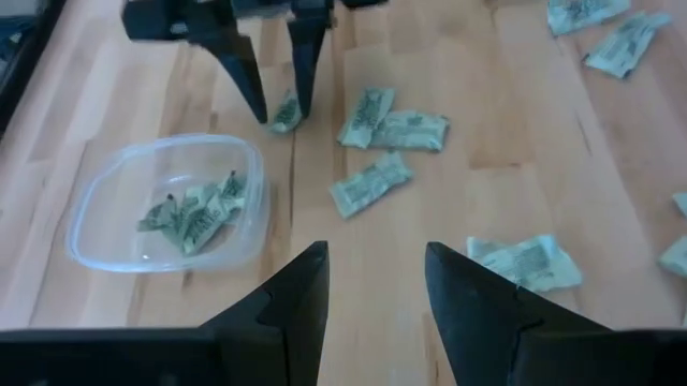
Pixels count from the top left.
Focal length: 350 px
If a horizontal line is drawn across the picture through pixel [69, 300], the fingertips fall above it.
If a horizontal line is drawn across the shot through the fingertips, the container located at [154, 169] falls above it.
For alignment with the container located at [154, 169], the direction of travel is left.
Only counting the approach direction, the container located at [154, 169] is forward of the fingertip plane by 8 inches.
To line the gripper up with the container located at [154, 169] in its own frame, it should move 7 inches to the left and 1 inch down.
